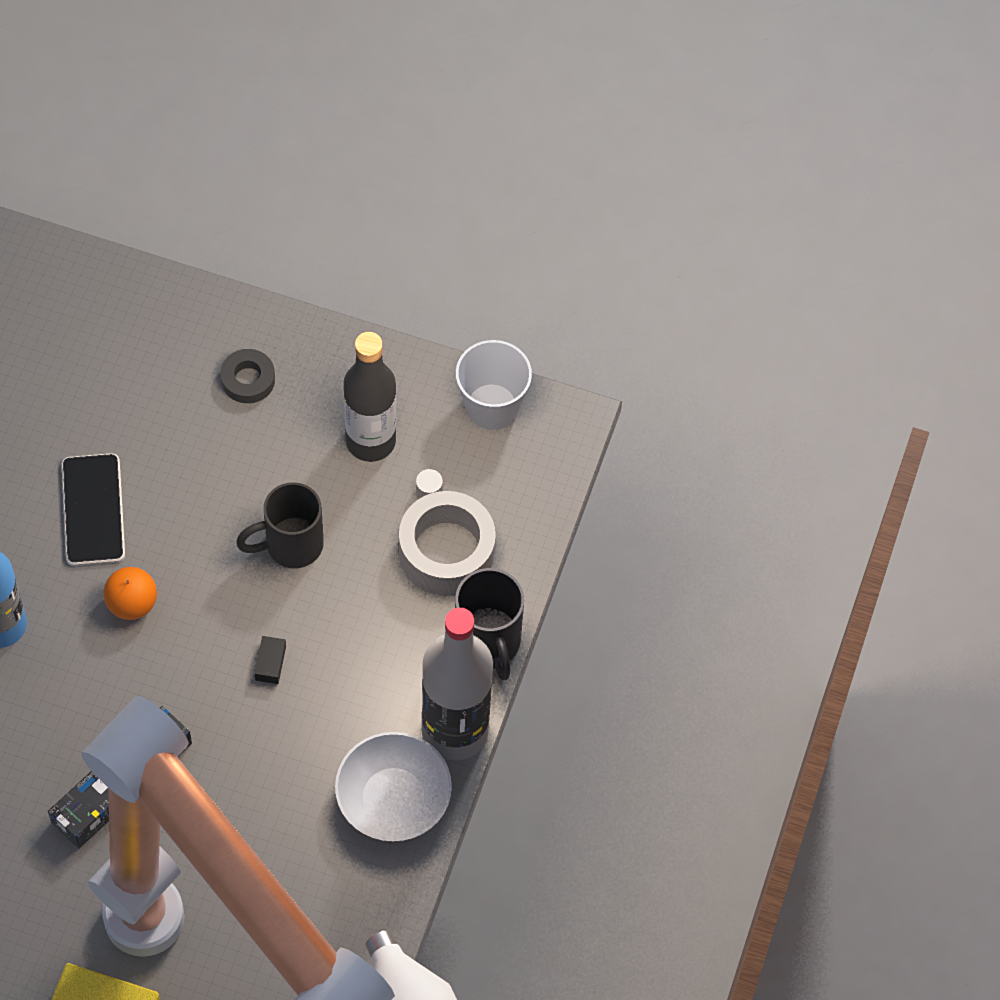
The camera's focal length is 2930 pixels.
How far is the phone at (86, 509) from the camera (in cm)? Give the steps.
Actual size ≈ 6.7 cm
Opposite edges: (64, 511), (122, 508)
Size in pixels = √((122 - 64)² + (511 - 508)²) = 58 px
Depth = focal length × actual size / size in pixels = 2930 × 6.7 / 58 = 338.5 cm
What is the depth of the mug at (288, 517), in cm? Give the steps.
Actual size ≈ 9.8 cm
Opposite edges: (274, 560), (301, 483)
Size in pixels = √((301 - 274)² + (560 - 483)²) = 82 px
Depth = focal length × actual size / size in pixels = 2930 × 9.8 / 82 = 350.2 cm
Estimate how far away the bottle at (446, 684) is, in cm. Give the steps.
Actual size ≈ 7.4 cm
Opposite edges: (422, 684), (491, 684)
Size in pixels = 491 - 422 = 69 px
Depth = focal length × actual size / size in pixels = 2930 × 7.4 / 69 = 314.2 cm
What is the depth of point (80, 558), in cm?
339.4
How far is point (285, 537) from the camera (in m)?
3.333
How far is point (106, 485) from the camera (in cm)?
343.7
